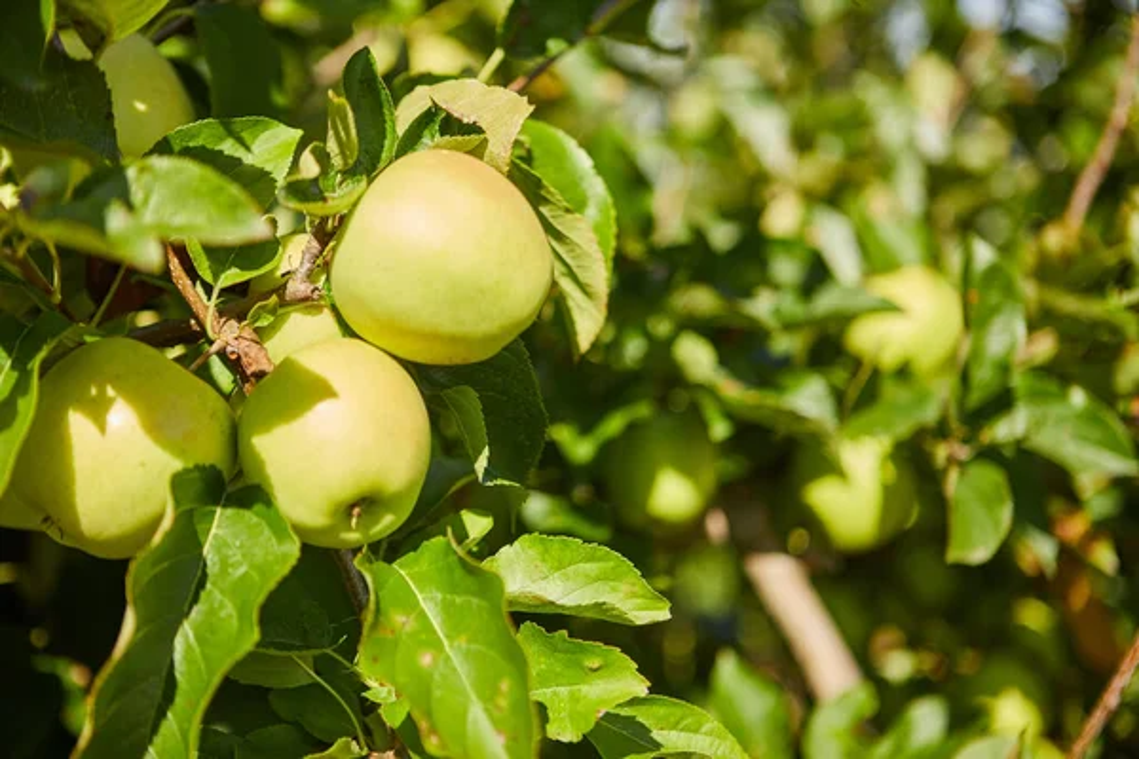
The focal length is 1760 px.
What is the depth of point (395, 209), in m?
0.59
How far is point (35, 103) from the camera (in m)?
0.63
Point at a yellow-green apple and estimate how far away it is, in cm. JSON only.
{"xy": [441, 260], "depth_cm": 58.6}
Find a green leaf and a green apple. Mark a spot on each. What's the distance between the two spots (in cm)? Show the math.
Green leaf: pixel (152, 211), depth ≈ 53.4 cm
Green apple: pixel (116, 444), depth ≈ 57.7 cm
Difference in the image plane ≈ 7.6 cm
Depth difference = 57.7 - 53.4 = 4.3 cm
Distance = √(difference in the image plane² + depth difference²) = √(7.6² + 4.3²) = 8.7 cm
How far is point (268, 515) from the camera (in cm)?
58.2
